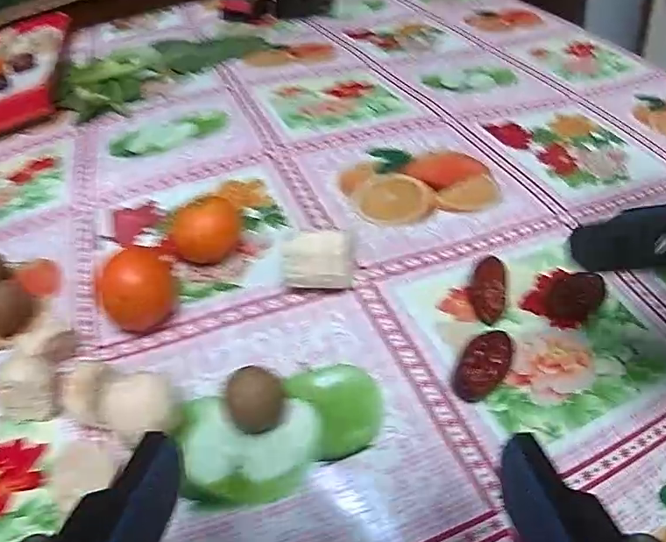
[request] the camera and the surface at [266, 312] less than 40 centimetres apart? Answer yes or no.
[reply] yes
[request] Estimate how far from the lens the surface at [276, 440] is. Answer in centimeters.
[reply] about 17.4 centimetres
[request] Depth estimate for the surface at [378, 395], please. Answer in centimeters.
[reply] about 18.7 centimetres
